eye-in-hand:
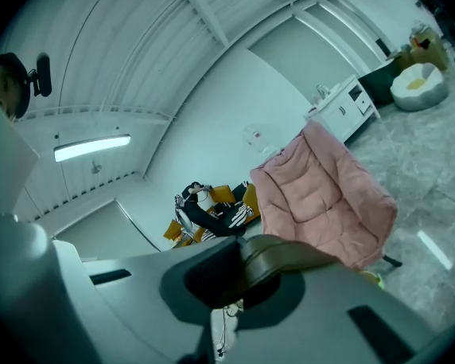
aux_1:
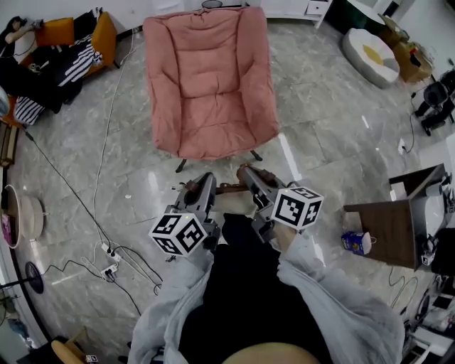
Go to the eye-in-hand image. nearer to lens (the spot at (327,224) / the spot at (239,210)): The spot at (327,224).
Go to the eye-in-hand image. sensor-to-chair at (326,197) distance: 0.59 m.
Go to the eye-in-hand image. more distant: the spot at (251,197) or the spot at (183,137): The spot at (183,137).
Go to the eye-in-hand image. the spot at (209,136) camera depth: 2.25 m.
